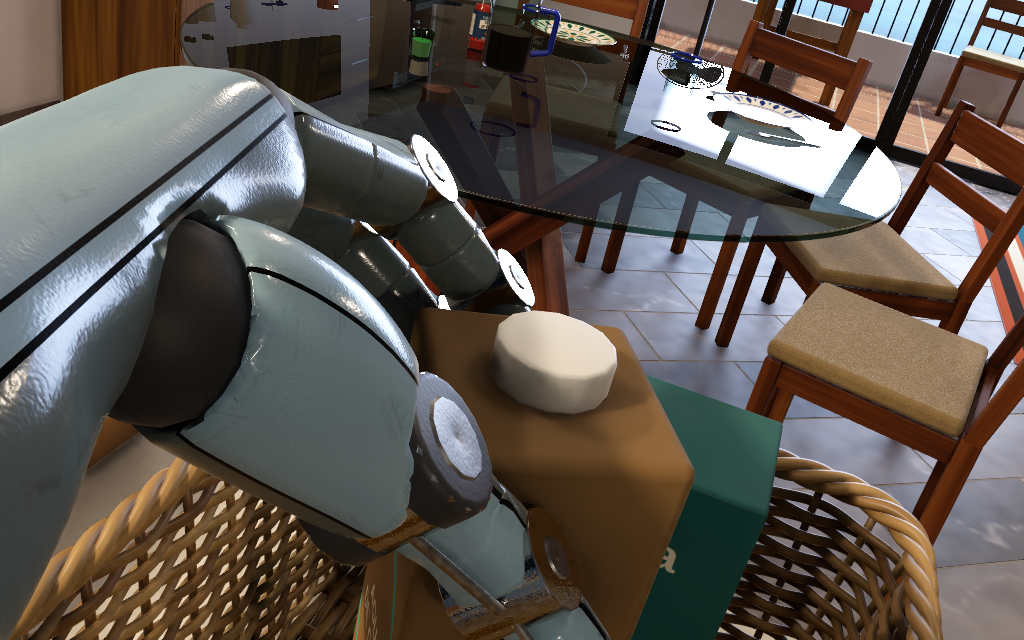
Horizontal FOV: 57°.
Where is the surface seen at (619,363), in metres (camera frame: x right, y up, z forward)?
(0.022, -0.009, 0.196)

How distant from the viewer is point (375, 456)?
123 millimetres

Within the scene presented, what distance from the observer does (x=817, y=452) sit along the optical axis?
8.030 ft

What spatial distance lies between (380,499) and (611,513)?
0.056 m

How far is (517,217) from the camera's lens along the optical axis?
228.3 centimetres

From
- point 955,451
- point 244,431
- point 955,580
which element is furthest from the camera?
point 955,580

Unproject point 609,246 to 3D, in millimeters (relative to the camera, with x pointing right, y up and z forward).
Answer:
(324, 244, 3121)

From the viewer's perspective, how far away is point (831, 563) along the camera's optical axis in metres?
0.377

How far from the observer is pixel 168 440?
0.110m

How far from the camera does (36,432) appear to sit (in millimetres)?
71

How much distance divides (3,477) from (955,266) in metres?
4.318

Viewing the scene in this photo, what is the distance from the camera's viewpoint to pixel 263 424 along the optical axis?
0.360ft

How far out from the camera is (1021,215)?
227.1 cm

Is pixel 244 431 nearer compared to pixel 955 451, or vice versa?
pixel 244 431

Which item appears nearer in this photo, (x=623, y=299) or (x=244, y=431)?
(x=244, y=431)

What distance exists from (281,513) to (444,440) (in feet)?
0.822

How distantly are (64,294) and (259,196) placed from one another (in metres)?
0.047

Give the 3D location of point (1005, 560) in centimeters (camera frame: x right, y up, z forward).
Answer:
(115.7, -56.4, 220.3)

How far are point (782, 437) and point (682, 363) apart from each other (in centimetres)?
37.5

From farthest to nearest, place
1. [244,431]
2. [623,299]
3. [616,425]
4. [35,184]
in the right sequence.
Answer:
[623,299]
[616,425]
[244,431]
[35,184]

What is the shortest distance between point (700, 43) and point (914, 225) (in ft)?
5.120

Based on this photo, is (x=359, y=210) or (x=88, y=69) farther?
(x=88, y=69)

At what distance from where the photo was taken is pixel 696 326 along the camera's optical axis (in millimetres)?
2942
